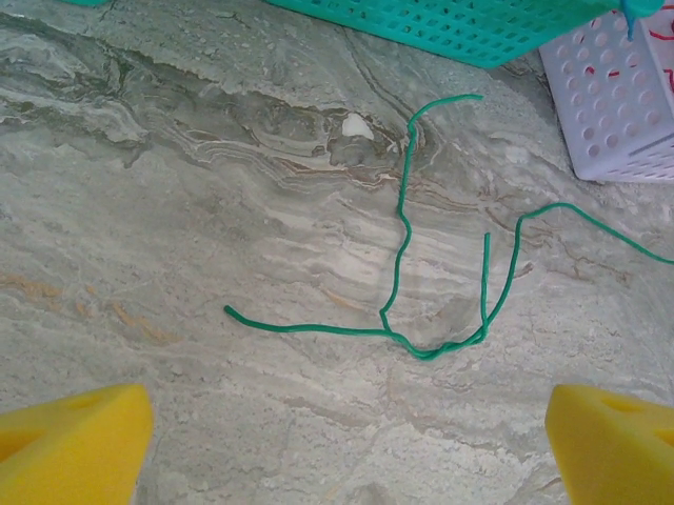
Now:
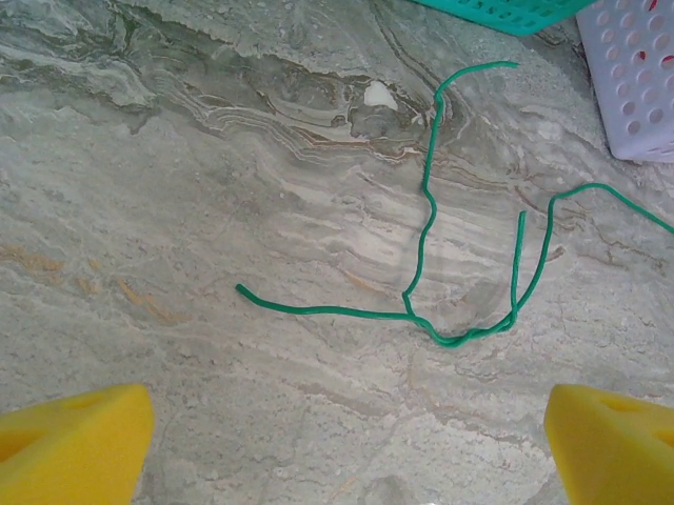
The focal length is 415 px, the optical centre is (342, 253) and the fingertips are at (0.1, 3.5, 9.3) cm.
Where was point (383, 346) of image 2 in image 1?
[363, 361]
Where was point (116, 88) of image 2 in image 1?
[110, 126]
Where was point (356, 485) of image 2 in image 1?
[339, 493]
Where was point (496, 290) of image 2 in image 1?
[469, 306]
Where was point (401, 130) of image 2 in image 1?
[377, 158]
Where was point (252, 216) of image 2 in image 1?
[238, 241]
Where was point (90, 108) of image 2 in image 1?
[86, 145]
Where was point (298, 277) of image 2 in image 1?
[282, 298]
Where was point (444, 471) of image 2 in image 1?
[423, 478]
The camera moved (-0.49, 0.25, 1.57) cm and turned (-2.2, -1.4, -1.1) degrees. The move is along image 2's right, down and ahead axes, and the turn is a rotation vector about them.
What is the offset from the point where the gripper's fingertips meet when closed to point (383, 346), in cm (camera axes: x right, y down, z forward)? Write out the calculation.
Match in image 1: (363, 361)
Lens distortion: small
With the camera's turn undone = (363, 361) rotated by (2.2, 1.4, 1.1) degrees = (371, 345)
Shift in x = 371 - 383 = -12 px
Pixels from centre = 371 - 342 = 29 px
Depth = (focal length × move right - pixels from centre × move ahead) / shift = (415 × (-0.49) - 29 × 1.57) / (-12) = (-203.35 - 45.53) / (-12) = -248.88 / (-12) = 20.7 cm
Right of the camera = (x - centre x) × depth / focal length = (383 - 342) × 20.7 / 415 = 2.0 cm
Down from the camera = (y - centre y) × depth / focal length = (346 - 253) × 20.7 / 415 = 4.6 cm
Offset = (right, down, depth) - fingertips = (2.0, 4.6, 20.7) - (0.1, 3.5, 9.3) = (1.9, 1.1, 11.4) cm
Between the fingers? no
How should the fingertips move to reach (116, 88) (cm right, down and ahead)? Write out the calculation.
Match in image 1: (110, 126)
Lens distortion: small
With the camera's turn undone = (110, 126) rotated by (2.2, 1.4, 1.1) degrees = (123, 106)
Shift in y = 106 - 88 = 18 px
Pixels from centre = 106 - 253 = -147 px
Depth = (focal length × move down - pixels from centre × move ahead) / shift = (415 × 0.25 - (-147) × 1.57) / 18 = (103.75 - (-230.79)) / 18 = 334.54 / 18 = 18.6 cm
Right of the camera ≈ -10.3 cm
Down from the camera ≈ -7.5 cm
Offset = (right, down, depth) - fingertips = (-10.3, -7.5, 18.6) - (0.1, 3.5, 9.3) = (-10.4, -11.0, 9.3) cm
Between the fingers? no
